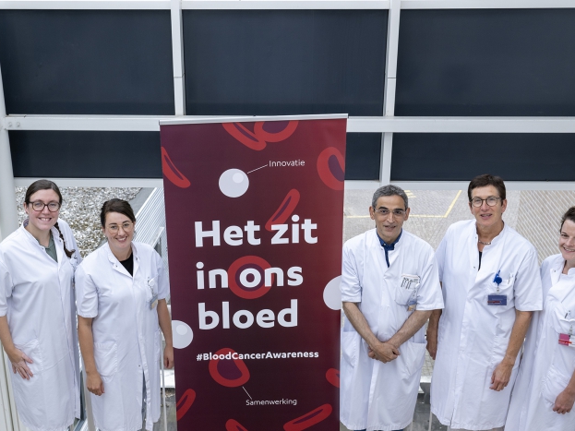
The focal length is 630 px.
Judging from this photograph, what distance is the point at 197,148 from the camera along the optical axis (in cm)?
240

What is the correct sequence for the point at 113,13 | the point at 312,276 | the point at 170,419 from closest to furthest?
1. the point at 312,276
2. the point at 113,13
3. the point at 170,419

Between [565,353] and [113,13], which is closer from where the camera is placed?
[565,353]

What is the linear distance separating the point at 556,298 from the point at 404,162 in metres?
1.18

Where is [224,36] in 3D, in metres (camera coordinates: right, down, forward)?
(-0.33, -0.93, 3.31)

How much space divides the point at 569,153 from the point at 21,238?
2.82 meters

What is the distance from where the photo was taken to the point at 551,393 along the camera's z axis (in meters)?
2.70

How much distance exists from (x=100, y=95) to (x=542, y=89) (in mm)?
2370

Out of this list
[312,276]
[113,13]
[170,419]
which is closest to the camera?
[312,276]

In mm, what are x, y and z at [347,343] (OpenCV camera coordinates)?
(269, 576, 2845)

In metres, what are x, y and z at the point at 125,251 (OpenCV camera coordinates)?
(-0.68, 0.15, 2.68)

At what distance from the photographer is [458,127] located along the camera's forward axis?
10.9 ft

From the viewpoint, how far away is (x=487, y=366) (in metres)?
2.80

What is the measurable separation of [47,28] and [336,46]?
4.92 feet

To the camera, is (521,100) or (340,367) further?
(521,100)

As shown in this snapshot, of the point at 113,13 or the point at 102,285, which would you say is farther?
the point at 113,13

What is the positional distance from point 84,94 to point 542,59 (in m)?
2.44

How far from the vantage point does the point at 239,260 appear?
2.57 metres

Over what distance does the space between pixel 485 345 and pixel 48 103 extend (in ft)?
8.34

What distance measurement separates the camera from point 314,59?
10.9ft

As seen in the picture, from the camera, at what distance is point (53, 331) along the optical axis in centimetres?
277

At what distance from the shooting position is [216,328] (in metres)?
2.68

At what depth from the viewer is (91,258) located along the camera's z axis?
2.65 meters
